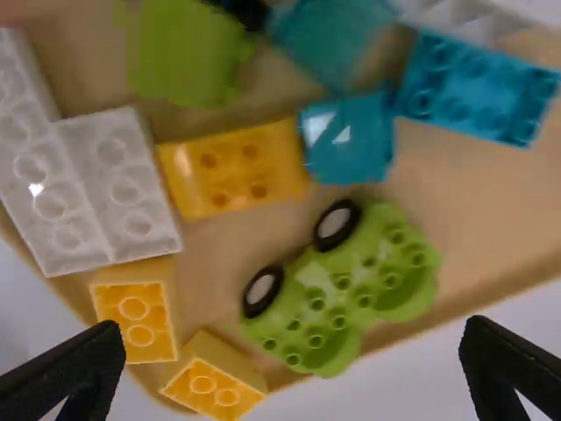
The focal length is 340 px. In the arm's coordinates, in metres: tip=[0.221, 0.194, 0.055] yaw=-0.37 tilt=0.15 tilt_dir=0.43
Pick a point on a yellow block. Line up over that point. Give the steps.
Yellow block: pixel (244, 168)
Spot straight below the gripper: (270, 223)
Error right in the image ≈ -0.012 m
Error up in the image ≈ 0.034 m
Image right, in the arm's axes = (cos(yaw), sin(yaw)) = (cos(-0.37), sin(-0.37)) = (0.932, -0.362)
Image up, in the arm's axes = (-sin(yaw), cos(yaw)) = (0.362, 0.932)
Move = error right * image right + error up * image up = -0.012 * (0.932, -0.362) + 0.034 * (0.362, 0.932) = (0.001, 0.036) m
New position = tip + move = (0.221, 0.194) + (0.001, 0.036) = (0.222, 0.230) m
Length of the move = sqrt(0.001^2 + 0.036^2) = 0.036 m
Lined up already (within 0.02 m)? 0.036 >= 0.02, so no
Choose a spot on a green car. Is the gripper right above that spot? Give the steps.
Green car: pixel (369, 267)
Spot straight below the gripper: (270, 223)
Error right in the image ≈ 0.044 m
Error up in the image ≈ -0.015 m
Image right, in the arm's axes = (cos(yaw), sin(yaw)) = (cos(-0.37), sin(-0.37)) = (0.932, -0.362)
Image up, in the arm's axes = (-sin(yaw), cos(yaw)) = (0.362, 0.932)
Move = error right * image right + error up * image up = 0.044 * (0.932, -0.362) + (-0.015) * (0.362, 0.932) = (0.036, -0.030) m
New position = tip + move = (0.221, 0.194) + (0.036, -0.030) = (0.257, 0.164) m
Length of the move = sqrt(0.036^2 + (-0.030)^2) = 0.047 m
Lined up (within 0.02 m)? 0.047 >= 0.02, so no
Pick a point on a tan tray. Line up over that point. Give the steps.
Tan tray: pixel (484, 199)
Spot straight below the gripper: (270, 223)
Error right in the image ≈ 0.116 m
Error up in the image ≈ 0.008 m
Image right, in the arm's axes = (cos(yaw), sin(yaw)) = (cos(-0.37), sin(-0.37)) = (0.932, -0.362)
Image up, in the arm's axes = (-sin(yaw), cos(yaw)) = (0.362, 0.932)
Move = error right * image right + error up * image up = 0.116 * (0.932, -0.362) + 0.008 * (0.362, 0.932) = (0.111, -0.035) m
New position = tip + move = (0.221, 0.194) + (0.111, -0.035) = (0.332, 0.159) m
Length of the move = sqrt(0.111^2 + (-0.035)^2) = 0.116 m
Lined up already (within 0.02 m)? 0.116 >= 0.02, so no
